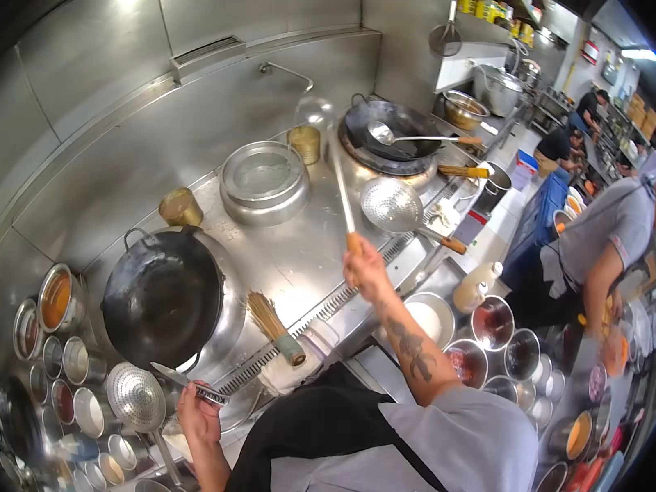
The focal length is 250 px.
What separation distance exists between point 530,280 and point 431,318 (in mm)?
1384

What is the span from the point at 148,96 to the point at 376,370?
164.7 centimetres

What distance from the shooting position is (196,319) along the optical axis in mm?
632

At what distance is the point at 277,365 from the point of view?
2.107 feet

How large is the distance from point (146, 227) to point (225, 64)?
0.70m

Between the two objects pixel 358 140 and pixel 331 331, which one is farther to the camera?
pixel 358 140

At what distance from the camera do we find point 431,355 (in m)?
0.41

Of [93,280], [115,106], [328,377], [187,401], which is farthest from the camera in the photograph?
[328,377]

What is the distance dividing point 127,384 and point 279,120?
1.41 metres

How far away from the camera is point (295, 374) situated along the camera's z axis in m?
0.63

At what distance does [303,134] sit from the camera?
1.13 metres

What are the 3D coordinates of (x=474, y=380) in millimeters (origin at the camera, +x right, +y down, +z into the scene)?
(455, 412, 602)

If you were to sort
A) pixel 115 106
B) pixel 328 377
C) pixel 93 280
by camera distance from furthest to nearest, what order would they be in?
pixel 328 377
pixel 93 280
pixel 115 106

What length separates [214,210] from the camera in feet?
3.25

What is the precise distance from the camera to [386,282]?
47.3 centimetres

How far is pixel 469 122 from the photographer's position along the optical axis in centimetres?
119.4

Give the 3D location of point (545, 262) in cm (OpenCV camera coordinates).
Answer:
(85.4, 7.0, 71.8)

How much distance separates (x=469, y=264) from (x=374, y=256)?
5.132 feet

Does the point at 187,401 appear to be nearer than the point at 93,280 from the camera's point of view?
Yes

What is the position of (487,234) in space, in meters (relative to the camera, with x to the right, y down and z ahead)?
(1.370, -0.086, 1.859)

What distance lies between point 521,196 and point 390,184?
219.3 cm

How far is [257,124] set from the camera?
1173mm
